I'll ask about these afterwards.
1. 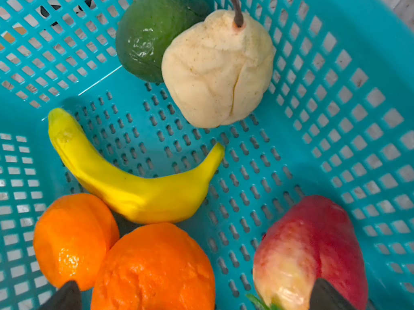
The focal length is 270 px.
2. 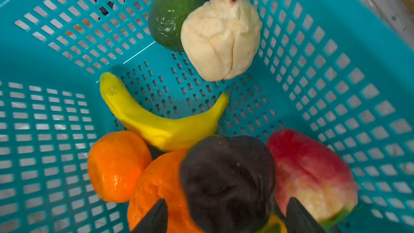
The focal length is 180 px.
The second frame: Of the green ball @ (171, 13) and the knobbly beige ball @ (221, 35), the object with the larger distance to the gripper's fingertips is the green ball.
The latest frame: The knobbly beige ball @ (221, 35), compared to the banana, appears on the right side in the image.
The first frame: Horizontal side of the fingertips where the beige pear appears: right
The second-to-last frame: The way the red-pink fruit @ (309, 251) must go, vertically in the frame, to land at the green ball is up.
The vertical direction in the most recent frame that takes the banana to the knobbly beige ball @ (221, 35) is up.
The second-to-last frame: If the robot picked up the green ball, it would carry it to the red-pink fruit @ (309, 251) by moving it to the right in the frame.
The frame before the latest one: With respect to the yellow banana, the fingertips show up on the right side of the frame.
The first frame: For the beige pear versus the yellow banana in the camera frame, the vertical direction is up.
